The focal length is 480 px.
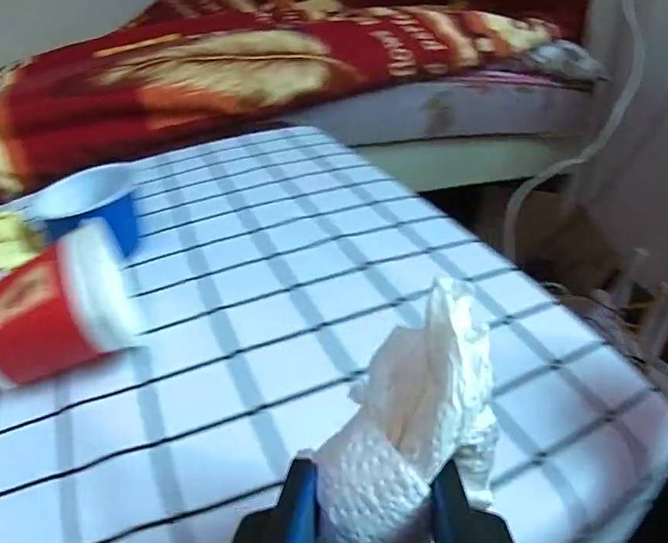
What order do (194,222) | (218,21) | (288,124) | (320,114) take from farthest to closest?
(218,21), (320,114), (288,124), (194,222)

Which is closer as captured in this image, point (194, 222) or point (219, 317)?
point (219, 317)

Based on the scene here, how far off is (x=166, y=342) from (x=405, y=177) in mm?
620

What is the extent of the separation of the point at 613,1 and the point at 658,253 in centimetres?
56.5

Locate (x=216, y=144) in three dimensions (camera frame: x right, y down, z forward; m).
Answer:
(-0.130, -0.143, 0.503)

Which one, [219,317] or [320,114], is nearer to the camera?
[219,317]

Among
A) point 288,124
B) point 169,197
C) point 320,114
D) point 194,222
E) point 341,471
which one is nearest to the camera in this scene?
point 341,471

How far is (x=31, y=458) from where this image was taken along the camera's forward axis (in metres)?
0.172

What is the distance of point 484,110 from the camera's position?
774 millimetres

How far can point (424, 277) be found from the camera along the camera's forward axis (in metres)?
0.274

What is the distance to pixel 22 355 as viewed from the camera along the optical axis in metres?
0.188

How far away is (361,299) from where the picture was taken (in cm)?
25.8

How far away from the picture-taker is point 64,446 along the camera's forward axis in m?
0.178

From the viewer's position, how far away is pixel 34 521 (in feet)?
0.477

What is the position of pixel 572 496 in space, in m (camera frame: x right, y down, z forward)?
(0.093, 0.085, 0.151)

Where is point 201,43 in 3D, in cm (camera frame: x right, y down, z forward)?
(-18.6, -32.5, 59.4)

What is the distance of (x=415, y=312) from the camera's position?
24.8cm

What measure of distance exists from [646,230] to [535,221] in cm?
26.2

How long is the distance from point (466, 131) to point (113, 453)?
757mm

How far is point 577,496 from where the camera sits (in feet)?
0.496

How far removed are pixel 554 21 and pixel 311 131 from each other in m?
0.656

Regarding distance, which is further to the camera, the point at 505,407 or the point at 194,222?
the point at 194,222

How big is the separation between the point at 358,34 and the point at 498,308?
0.549 m
